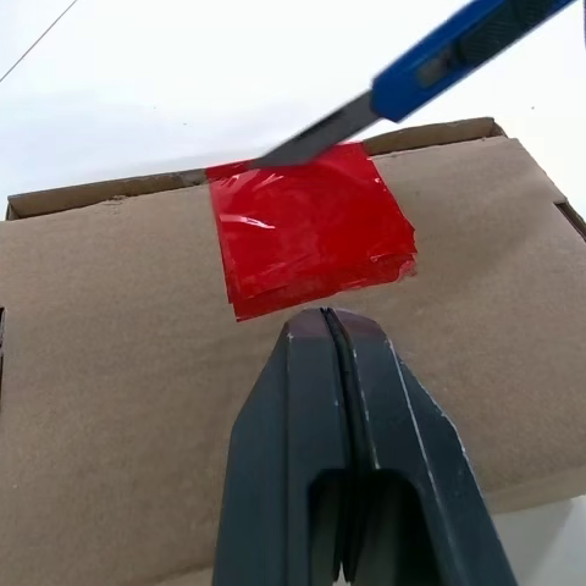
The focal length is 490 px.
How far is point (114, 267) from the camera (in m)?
0.118
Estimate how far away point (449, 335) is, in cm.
10.5
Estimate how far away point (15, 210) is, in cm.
13.1
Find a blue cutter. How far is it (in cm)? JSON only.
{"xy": [487, 25], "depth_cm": 9.8}
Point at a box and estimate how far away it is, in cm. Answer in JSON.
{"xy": [121, 366], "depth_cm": 10.3}
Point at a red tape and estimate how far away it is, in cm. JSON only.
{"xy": [308, 232], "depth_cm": 12.2}
